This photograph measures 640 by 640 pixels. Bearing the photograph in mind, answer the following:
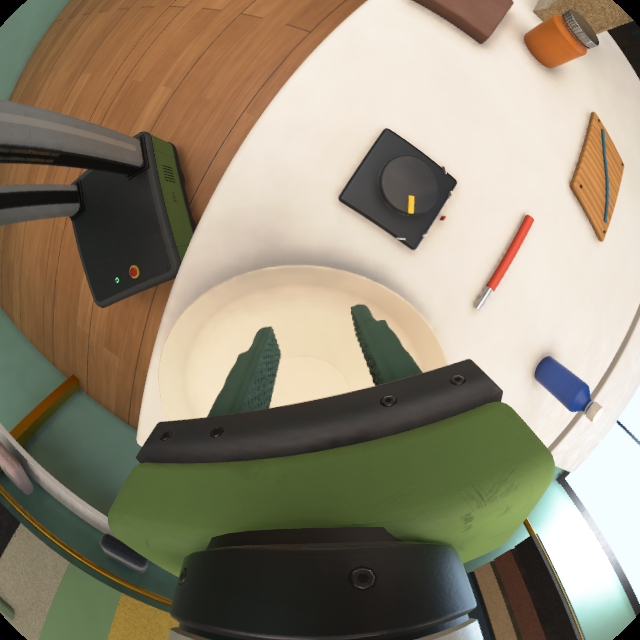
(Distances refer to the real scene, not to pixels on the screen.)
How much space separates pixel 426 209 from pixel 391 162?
0.190 feet

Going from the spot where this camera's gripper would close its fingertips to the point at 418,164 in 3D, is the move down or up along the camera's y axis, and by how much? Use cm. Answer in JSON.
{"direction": "up", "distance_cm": 16.1}

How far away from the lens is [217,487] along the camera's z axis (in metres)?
0.048

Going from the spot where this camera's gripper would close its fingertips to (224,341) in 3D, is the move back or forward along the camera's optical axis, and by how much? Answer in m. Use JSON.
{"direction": "forward", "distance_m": 0.109}

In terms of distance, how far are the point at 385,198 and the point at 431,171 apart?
0.059 metres

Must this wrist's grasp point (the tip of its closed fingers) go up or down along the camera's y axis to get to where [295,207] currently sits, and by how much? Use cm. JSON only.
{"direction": "up", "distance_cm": 12.8}

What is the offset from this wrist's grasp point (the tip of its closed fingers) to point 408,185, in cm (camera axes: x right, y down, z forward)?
(9.0, -13.9, 3.6)

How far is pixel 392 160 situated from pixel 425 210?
0.059 meters

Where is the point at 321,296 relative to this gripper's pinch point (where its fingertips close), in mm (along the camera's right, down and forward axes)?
(5, -33, 89)

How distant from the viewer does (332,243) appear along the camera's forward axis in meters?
0.276

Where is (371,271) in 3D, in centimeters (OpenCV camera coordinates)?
(5.8, -5.5, 28.8)

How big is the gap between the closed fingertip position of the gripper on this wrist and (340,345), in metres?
0.125

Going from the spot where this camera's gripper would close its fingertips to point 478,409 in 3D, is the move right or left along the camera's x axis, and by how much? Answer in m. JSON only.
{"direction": "right", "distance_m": 0.042}

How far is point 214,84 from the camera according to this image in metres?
0.731

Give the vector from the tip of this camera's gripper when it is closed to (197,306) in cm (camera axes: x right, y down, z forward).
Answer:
(-11.7, -2.1, 5.4)

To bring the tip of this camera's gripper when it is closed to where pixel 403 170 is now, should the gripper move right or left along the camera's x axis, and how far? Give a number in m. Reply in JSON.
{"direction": "right", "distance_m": 0.085}

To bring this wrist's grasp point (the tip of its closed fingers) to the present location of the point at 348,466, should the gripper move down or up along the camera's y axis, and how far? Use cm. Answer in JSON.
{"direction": "down", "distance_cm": 2.2}

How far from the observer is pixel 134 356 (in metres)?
1.174

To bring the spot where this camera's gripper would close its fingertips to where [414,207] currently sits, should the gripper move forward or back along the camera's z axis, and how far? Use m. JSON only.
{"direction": "forward", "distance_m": 0.043}

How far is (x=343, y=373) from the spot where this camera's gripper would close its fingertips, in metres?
0.154
